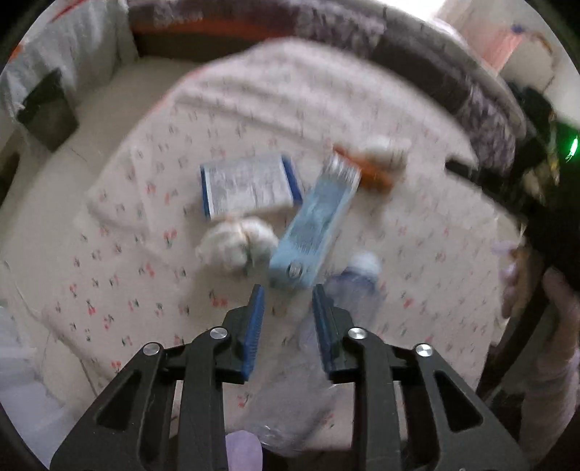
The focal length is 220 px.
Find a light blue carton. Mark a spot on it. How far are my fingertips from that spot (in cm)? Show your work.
Where the fingertips would meet: at (289, 295), depth: about 13.1 cm
Light blue carton: at (297, 260), depth: about 16.2 cm
Forward = object depth - fingertip depth = 16.2 - 13.1 = 3.1 cm
Right of the fingertips: about 0.5 cm
Down from the fingertips: about -1.8 cm
Straight-line distance = sqrt(forward^2 + right^2 + down^2) = sqrt(3.1^2 + 0.5^2 + (-1.8)^2) = 3.6 cm
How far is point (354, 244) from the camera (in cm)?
23.0
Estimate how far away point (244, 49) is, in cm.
53.2
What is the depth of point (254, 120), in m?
0.256
